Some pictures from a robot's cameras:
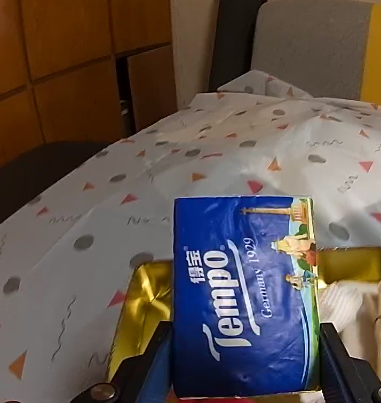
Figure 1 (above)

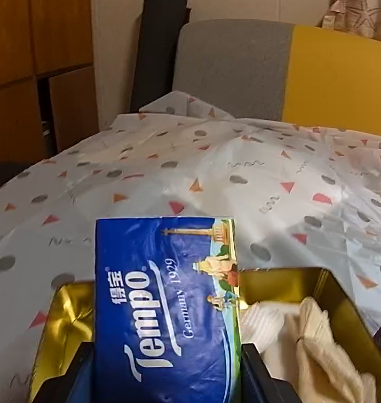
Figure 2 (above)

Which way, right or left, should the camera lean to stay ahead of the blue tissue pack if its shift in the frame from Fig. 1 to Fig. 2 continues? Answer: Left.
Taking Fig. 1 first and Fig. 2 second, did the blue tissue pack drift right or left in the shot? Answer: Left.
